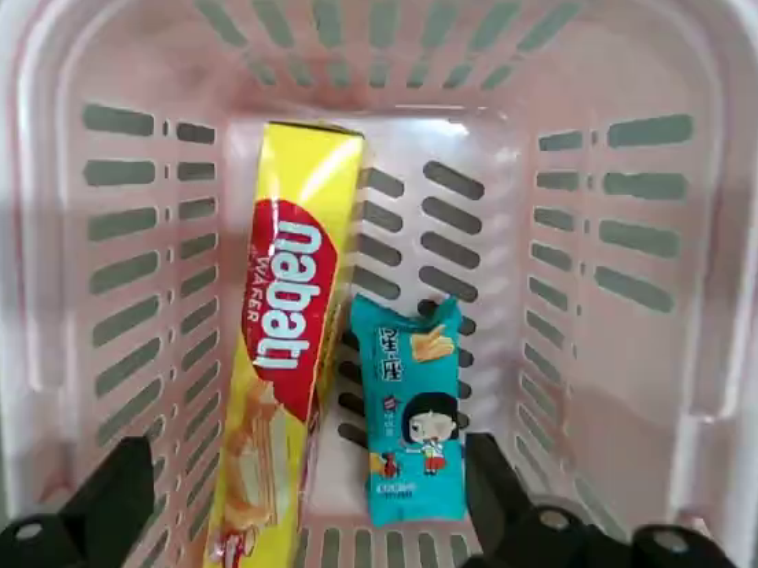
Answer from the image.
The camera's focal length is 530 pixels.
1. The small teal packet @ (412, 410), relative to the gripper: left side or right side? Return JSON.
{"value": "right"}
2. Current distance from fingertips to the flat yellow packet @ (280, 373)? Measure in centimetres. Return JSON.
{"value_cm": 4.3}
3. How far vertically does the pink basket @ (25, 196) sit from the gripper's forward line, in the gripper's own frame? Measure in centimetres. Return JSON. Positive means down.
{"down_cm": -7.1}
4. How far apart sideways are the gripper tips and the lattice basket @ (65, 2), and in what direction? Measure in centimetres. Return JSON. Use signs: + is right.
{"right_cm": -5.7}
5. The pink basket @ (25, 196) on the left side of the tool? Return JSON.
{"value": true}
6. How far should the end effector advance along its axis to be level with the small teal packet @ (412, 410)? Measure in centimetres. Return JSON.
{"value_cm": 9.9}
